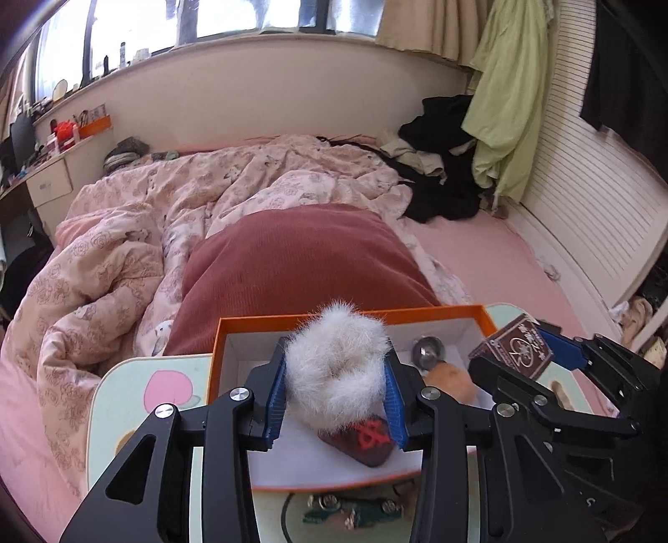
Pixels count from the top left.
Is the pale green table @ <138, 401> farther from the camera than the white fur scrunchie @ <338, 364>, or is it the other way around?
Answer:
pale green table
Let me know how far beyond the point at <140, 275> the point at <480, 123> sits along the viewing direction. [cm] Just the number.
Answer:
31.2
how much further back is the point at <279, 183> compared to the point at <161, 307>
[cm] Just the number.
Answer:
20.3
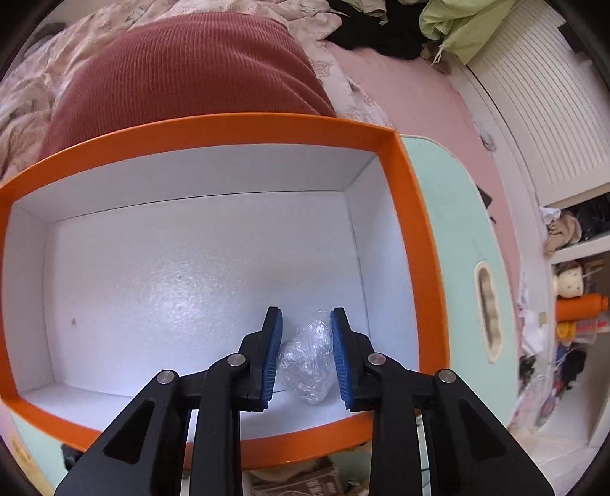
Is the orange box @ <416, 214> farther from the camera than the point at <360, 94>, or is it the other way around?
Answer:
point at <360, 94>
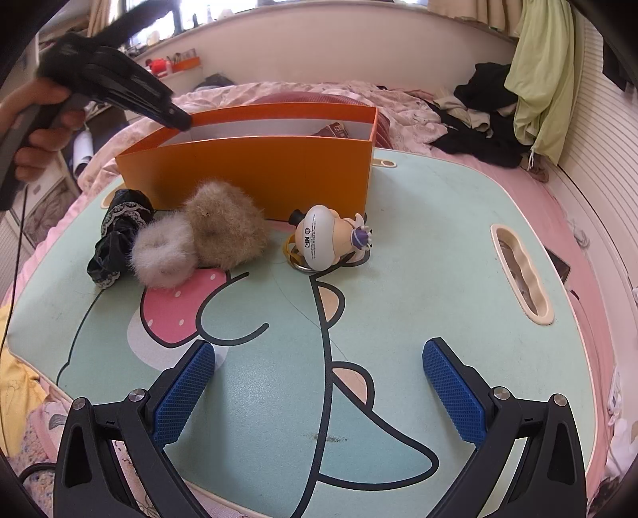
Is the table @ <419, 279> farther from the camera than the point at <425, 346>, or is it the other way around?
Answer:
table @ <419, 279>
